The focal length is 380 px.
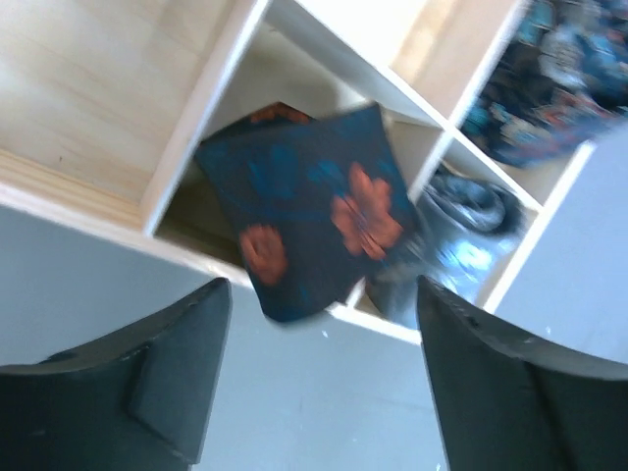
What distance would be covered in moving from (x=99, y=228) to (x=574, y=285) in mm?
434

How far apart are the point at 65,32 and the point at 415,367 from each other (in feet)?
1.05

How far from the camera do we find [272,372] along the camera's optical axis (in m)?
0.26

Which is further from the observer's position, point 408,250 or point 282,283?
point 408,250

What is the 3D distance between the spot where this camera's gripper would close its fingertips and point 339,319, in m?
0.13

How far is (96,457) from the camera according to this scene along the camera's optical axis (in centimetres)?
6.7

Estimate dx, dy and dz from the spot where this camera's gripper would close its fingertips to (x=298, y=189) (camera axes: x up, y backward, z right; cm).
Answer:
(3.5, 2.1, -0.8)

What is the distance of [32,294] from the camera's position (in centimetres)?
18.0

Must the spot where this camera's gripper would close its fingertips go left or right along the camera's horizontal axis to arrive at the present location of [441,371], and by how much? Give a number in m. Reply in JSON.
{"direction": "right", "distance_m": 0.036}

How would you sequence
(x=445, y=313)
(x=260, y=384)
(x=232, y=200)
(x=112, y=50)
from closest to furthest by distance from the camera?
(x=445, y=313) → (x=232, y=200) → (x=112, y=50) → (x=260, y=384)

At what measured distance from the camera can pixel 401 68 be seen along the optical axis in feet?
0.72

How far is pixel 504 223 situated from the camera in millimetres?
200

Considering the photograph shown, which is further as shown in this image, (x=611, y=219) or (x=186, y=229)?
(x=611, y=219)

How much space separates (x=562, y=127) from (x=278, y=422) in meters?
0.26

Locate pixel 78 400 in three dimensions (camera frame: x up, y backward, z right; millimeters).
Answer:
(-25, -58, -37)

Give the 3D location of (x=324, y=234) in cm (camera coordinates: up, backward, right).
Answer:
(0.1, -13.6, 0.2)

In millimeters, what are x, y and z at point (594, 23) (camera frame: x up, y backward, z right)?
(103, -184, 133)

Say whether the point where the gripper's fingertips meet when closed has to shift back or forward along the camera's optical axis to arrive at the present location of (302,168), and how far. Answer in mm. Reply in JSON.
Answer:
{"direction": "back", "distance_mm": 22}

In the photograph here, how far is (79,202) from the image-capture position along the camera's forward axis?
14.4cm

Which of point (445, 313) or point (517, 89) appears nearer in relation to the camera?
point (445, 313)

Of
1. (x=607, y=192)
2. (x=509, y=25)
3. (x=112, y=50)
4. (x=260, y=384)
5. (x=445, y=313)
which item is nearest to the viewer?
(x=445, y=313)

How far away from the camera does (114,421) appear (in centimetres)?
6.8

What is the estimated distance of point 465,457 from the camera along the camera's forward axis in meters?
0.10

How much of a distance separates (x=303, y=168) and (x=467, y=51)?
0.13 meters

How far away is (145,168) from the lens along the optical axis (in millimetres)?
180

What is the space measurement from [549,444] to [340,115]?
0.11 metres

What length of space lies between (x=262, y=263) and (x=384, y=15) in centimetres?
15.6
